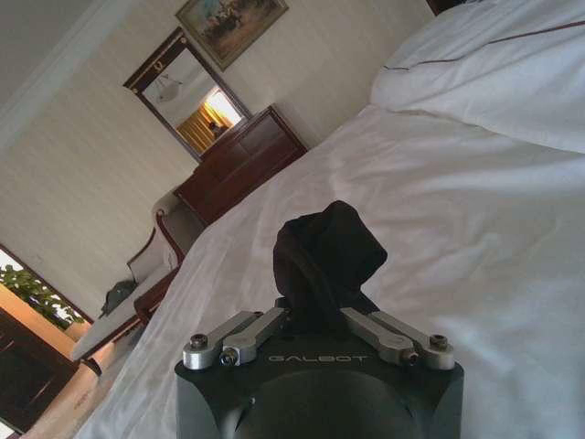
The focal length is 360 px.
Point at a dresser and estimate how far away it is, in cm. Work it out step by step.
Location: (260, 145)
Opposite edges: (186, 203), (287, 126)
Span in pixels = √((287 - 186)² + (203 - 126)²) = 127 px
Real span ≈ 115.2 cm
Depth = focal length · real span / span in pixels = 360 · 115.2 / 127 = 326.6 cm
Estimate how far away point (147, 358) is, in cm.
84.9
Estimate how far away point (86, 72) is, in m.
3.341
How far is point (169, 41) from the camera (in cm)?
318.9
